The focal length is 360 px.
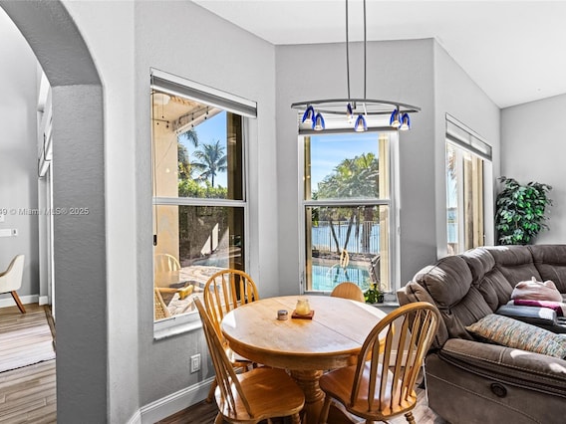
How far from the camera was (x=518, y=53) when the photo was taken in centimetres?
345

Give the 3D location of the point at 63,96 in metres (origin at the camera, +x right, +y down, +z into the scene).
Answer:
(-1.13, -0.60, 1.85)

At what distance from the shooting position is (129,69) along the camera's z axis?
207cm

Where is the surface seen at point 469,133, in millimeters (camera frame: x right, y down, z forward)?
(2090, -875, 4057)

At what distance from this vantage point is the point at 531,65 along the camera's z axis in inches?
147

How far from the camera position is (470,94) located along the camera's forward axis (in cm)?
406

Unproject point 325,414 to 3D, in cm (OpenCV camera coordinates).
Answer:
(22, 107, 191)

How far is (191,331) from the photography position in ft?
8.09

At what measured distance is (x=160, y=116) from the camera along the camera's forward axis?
2472 millimetres

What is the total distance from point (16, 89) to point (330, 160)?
202 inches

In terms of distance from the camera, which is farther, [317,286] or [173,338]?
[317,286]

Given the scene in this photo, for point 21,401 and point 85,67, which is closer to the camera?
point 85,67

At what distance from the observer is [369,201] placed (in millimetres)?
3261

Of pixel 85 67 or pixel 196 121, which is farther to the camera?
pixel 196 121

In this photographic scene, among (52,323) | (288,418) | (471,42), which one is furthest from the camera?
(52,323)

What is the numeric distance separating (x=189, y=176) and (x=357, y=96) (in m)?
1.60

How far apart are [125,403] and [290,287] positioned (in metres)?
1.59

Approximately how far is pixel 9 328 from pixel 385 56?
503 cm

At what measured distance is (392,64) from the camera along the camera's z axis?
10.4 feet

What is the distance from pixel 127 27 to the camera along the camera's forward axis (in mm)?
2063

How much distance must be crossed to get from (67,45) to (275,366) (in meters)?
1.77

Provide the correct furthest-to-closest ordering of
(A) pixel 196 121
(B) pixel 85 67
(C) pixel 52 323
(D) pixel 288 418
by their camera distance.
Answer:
(C) pixel 52 323
(A) pixel 196 121
(D) pixel 288 418
(B) pixel 85 67

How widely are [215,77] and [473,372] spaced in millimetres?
2546
